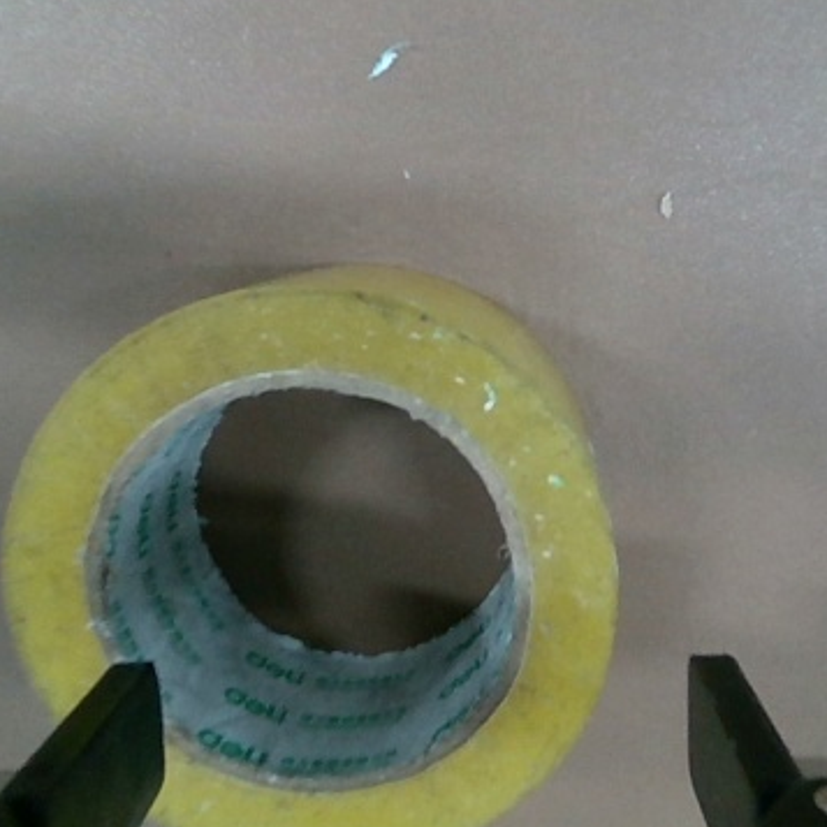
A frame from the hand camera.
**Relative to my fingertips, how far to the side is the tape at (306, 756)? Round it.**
left 2cm

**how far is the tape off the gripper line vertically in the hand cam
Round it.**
down 2cm

